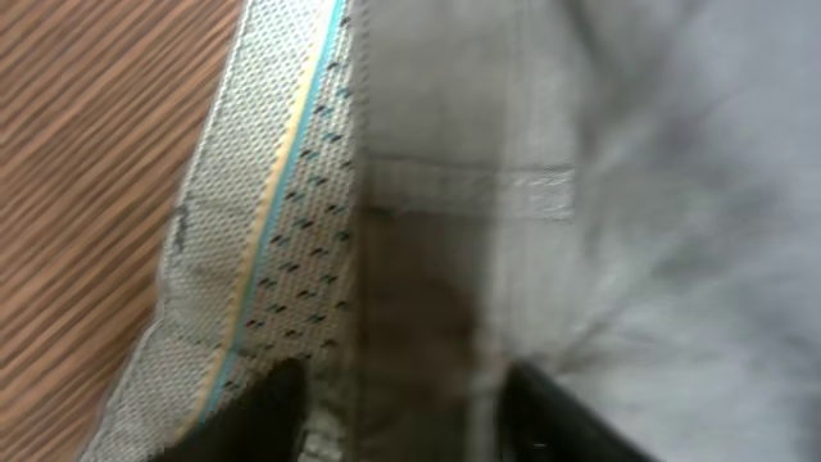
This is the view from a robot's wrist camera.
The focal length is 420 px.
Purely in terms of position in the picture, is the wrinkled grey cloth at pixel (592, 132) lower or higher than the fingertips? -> Higher.
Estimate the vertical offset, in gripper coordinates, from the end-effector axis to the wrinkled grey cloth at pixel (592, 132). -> 0.051 meters up.
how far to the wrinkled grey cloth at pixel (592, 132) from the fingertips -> 0.070 meters.
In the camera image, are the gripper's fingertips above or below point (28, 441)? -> Above.
